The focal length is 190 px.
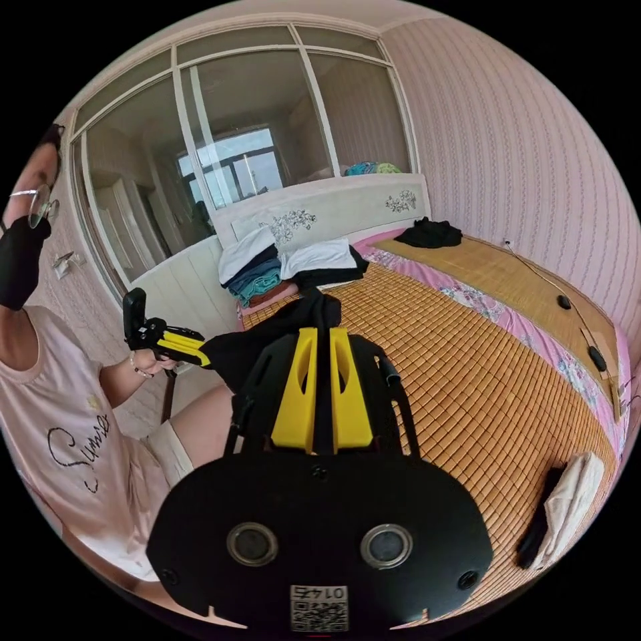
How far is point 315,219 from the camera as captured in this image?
1079 mm

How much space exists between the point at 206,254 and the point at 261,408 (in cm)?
133.4

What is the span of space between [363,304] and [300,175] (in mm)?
1064

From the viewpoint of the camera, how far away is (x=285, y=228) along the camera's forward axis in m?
1.04

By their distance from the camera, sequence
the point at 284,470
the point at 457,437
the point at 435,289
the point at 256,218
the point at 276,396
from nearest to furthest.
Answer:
the point at 284,470 < the point at 276,396 < the point at 457,437 < the point at 435,289 < the point at 256,218

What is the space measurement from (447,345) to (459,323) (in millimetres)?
128

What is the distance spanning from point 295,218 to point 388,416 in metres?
1.21

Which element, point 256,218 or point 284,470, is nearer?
point 284,470

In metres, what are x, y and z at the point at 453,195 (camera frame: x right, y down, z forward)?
(1.068, -1.064, 1.065)

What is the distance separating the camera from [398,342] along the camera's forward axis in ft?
1.86

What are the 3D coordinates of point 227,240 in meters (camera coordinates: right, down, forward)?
(-0.557, -0.511, 0.948)

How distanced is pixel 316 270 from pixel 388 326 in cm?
37.1

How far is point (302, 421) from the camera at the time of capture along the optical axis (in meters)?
0.06

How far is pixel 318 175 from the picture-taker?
1075 mm

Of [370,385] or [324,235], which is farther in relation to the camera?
[324,235]

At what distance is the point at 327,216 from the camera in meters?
1.10

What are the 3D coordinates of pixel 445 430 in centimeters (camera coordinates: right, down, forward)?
(28.6, 24.0, 34.2)

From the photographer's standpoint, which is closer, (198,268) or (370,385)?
(370,385)

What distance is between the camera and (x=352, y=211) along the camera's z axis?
1.14 meters

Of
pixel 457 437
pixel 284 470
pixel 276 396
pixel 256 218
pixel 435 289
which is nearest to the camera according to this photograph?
pixel 284 470

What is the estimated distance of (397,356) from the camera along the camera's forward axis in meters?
0.53

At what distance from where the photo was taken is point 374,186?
109.3cm

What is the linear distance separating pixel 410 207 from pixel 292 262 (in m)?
1.20
